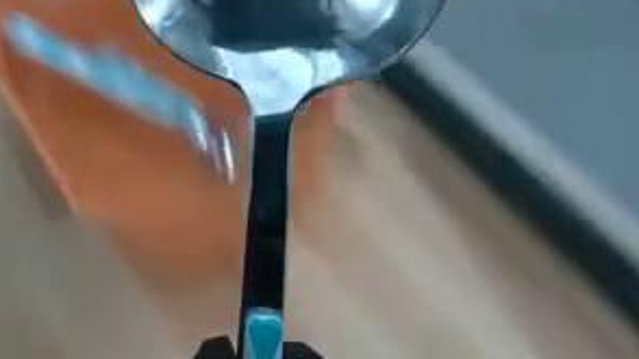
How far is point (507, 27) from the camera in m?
1.611

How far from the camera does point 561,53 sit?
5.143ft

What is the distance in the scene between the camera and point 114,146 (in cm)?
40.8

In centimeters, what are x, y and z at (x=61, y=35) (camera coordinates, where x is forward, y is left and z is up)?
(43.8, 16.3, 9.1)

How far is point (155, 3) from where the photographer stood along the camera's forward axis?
0.402 ft

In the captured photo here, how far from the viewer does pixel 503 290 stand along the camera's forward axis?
361 millimetres

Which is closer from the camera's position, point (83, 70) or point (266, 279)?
point (266, 279)

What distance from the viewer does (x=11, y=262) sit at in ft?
1.227

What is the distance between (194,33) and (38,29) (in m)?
0.328

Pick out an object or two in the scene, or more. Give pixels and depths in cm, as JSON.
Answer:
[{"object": "teal-handled spoon", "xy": [277, 3], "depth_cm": 12.5}, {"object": "orange tray", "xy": [142, 131], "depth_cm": 41.0}]

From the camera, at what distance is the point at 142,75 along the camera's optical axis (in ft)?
1.346

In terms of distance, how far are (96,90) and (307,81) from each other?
0.304 metres

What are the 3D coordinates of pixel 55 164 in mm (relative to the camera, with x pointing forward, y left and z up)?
(386, 150, 10)

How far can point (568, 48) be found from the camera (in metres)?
1.574

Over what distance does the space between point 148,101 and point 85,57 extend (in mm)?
47

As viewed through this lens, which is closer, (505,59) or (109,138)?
(109,138)

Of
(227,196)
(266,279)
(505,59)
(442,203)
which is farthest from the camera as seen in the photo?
(505,59)

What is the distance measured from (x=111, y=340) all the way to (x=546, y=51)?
54.63 inches
